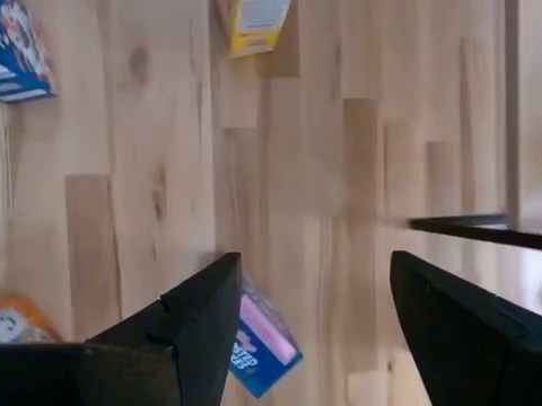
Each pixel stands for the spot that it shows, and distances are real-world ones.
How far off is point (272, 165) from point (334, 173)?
65 millimetres

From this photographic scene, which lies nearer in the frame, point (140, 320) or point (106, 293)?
point (140, 320)

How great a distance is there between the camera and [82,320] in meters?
0.344

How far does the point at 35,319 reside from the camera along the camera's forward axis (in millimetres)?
326

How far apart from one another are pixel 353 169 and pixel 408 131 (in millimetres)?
74

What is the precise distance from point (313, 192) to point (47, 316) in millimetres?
274

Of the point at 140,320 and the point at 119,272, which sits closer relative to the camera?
the point at 140,320

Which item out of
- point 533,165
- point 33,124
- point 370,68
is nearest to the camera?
point 533,165

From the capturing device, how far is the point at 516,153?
0.241m

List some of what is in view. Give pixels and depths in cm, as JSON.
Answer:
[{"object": "blue box", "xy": [261, 350], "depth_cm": 24.1}]

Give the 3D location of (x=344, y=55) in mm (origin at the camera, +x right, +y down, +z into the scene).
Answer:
(76, -152, 372)

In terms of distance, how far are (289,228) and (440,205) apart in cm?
17.0

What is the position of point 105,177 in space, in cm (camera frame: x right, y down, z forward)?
(-15.2, -2.4, 34.3)

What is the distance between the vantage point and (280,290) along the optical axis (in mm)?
370

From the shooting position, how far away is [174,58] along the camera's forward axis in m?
0.349

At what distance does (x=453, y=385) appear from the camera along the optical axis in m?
0.071

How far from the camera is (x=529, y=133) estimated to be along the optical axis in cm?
24.0

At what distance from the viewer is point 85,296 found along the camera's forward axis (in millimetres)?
344
